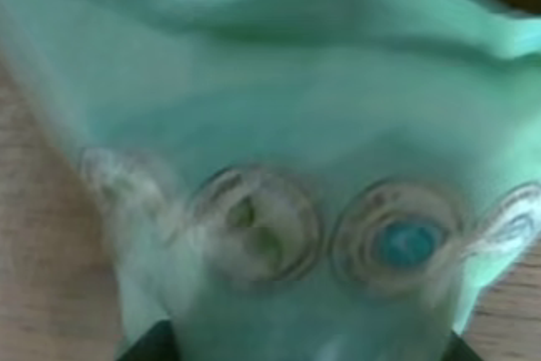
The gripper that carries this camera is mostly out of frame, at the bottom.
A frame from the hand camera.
Where do I need to move, side to side and up and down, to be pointing at the teal plastic packet at column 331, row 129?
a. 0 centimetres right, then 5 centimetres down
b. 0 centimetres right, then 5 centimetres up
Answer: b.
